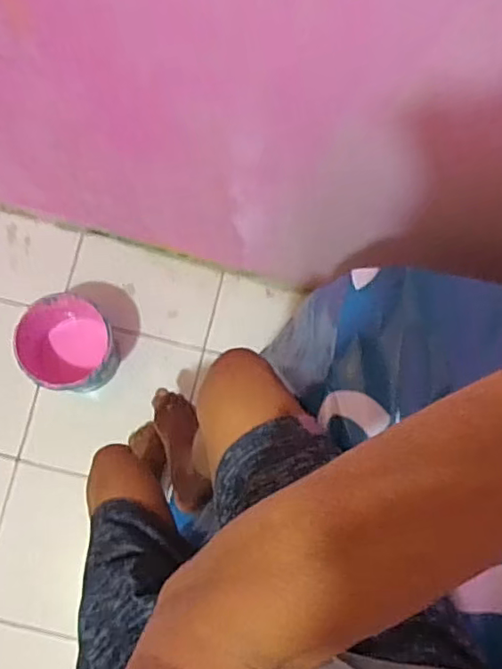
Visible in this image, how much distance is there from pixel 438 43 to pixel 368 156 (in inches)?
7.94

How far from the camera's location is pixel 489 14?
49.0 centimetres

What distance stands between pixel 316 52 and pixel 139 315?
0.71 metres

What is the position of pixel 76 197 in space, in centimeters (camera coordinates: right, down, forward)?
(-32.3, -24.6, 109.5)

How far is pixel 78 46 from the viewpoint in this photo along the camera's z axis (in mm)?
671

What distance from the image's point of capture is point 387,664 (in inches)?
15.38

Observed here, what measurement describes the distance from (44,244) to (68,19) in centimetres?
66.2

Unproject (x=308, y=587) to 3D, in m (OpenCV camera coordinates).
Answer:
(0.019, 0.086, 0.191)

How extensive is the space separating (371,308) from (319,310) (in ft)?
0.36

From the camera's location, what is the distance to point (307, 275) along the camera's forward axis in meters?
1.15

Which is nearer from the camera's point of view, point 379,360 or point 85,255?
point 379,360

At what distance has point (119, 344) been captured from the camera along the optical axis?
1.18 metres

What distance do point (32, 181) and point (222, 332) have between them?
0.46 meters

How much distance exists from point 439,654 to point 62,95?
2.495 ft

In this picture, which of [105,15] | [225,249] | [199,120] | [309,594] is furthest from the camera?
[225,249]

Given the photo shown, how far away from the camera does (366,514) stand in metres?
0.18

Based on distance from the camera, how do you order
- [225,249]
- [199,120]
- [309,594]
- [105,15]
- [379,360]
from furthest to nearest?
[225,249] > [199,120] > [105,15] > [379,360] > [309,594]

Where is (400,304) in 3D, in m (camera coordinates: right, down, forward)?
(0.125, -0.023, 0.507)

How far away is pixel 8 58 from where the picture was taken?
0.74m

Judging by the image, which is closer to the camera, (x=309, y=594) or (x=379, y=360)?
(x=309, y=594)

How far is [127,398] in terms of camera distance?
1.18 metres

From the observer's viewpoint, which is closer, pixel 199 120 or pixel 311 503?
pixel 311 503

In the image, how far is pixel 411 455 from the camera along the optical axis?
0.18 m
